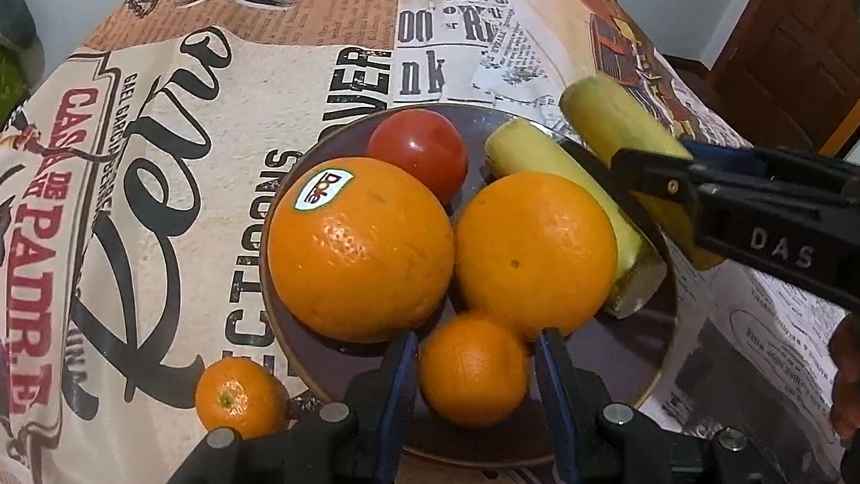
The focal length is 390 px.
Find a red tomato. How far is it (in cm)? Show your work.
Position in the image: (417, 140)
Opposite edges: (382, 120), (466, 174)
Span in the image = sqrt((466 - 382)^2 + (174 - 120)^2) = 100 px
Actual span ≈ 4.5 cm
Distance = focal length * actual span / span in the image = 390 * 4.5 / 100 = 17.6 cm
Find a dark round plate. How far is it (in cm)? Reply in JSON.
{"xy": [625, 353], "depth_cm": 16.2}
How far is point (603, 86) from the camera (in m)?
0.18
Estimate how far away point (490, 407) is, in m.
0.12
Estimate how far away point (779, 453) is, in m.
0.15
